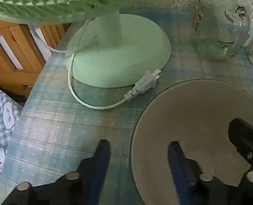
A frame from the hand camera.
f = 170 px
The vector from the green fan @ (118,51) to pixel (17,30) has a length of 332 mm.
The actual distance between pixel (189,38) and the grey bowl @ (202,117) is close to 187 mm.
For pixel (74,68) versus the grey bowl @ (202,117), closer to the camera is the grey bowl @ (202,117).
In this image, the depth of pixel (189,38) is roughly 267 mm.
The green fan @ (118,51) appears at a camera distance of 231 mm.
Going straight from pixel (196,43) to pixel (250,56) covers 110 mm.
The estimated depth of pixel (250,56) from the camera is 231 mm.
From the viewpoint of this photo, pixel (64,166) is 171 mm away.
